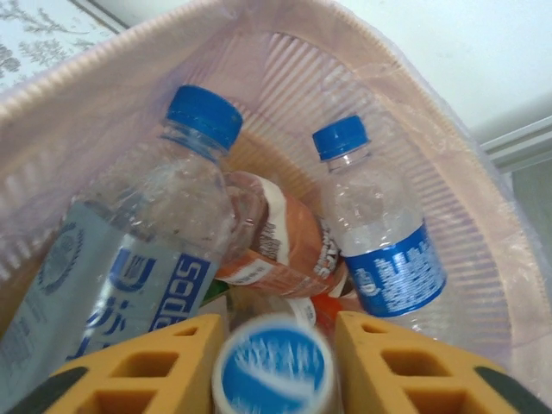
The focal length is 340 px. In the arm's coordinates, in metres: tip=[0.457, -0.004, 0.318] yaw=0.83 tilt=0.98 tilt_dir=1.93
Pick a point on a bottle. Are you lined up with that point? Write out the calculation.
Bottle: at (371, 203)
Spot straight below the gripper: (278, 330)
Gap right in the picture ≈ 0.089 m
Gap up in the picture ≈ 0.069 m
Picture right, in the arm's axes = (cos(yaw), sin(yaw)) = (cos(0.83), sin(0.83)) = (0.675, 0.738)
Picture up, in the arm's axes = (-sin(yaw), cos(yaw)) = (-0.738, 0.675)
Move = gap right × picture right + gap up × picture up = 0.089 × (0.675, 0.738) + 0.069 × (-0.738, 0.675) = (0.009, 0.112) m
Target = tip + move = (0.457, -0.004) + (0.009, 0.112) = (0.466, 0.108) m
Length of the move = √(0.009² + 0.112²) = 0.112 m
Lined up (within 0.02 m)? 0.112 ≥ 0.02, so no
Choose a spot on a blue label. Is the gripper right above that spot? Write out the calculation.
Blue label: at (399, 278)
Spot straight below the gripper: (278, 330)
Gap right in the picture ≈ 0.102 m
Gap up in the picture ≈ 0.027 m
Picture right, in the arm's axes = (cos(yaw), sin(yaw)) = (cos(0.83), sin(0.83)) = (0.675, 0.738)
Picture up, in the arm's axes = (-sin(yaw), cos(yaw)) = (-0.738, 0.675)
Move = gap right × picture right + gap up × picture up = 0.102 × (0.675, 0.738) + 0.027 × (-0.738, 0.675) = (0.049, 0.094) m
Target = tip + move = (0.457, -0.004) + (0.049, 0.094) = (0.506, 0.090) m
Length of the move = √(0.049² + 0.094²) = 0.106 m
Lined up (within 0.02 m)? 0.106 ≥ 0.02, so no
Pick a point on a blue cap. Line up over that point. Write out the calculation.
Blue cap: at (196, 108)
Spot straight below the gripper: (278, 330)
Gap right in the picture ≈ -0.019 m
Gap up in the picture ≈ 0.087 m
Picture right, in the arm's axes = (cos(yaw), sin(yaw)) = (cos(0.83), sin(0.83)) = (0.675, 0.738)
Picture up, in the arm's axes = (-sin(yaw), cos(yaw)) = (-0.738, 0.675)
Move = gap right × picture right + gap up × picture up = -0.019 × (0.675, 0.738) + 0.087 × (-0.738, 0.675) = (-0.077, 0.045) m
Target = tip + move = (0.457, -0.004) + (-0.077, 0.045) = (0.380, 0.041) m
Length of the move = √((-0.077)² + 0.045²) = 0.089 m
Lined up before the move (within 0.02 m)? 0.089 ≥ 0.02, so no
